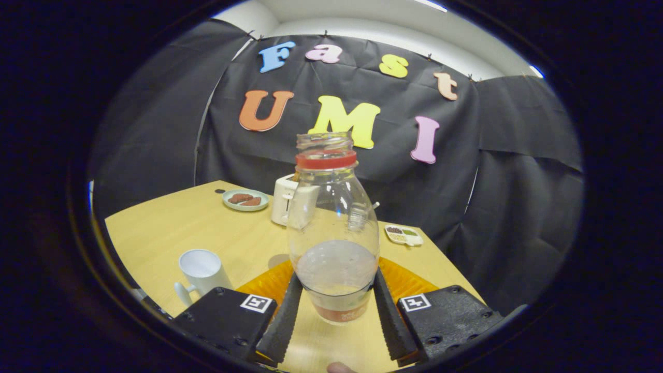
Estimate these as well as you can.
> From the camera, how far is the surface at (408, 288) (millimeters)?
84
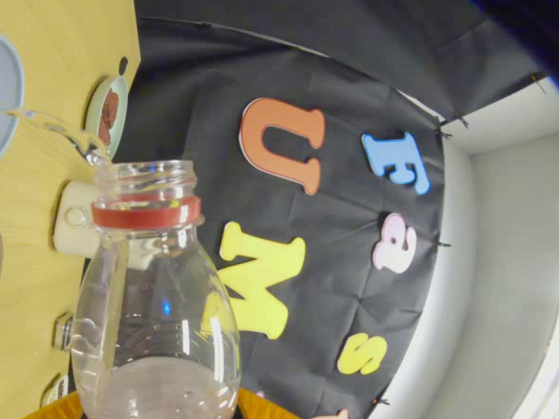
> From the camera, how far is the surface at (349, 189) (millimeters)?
1140
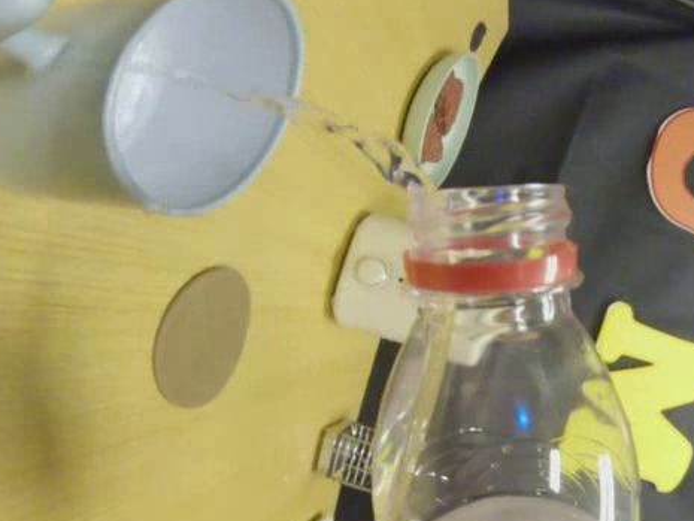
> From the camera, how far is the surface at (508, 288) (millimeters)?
81
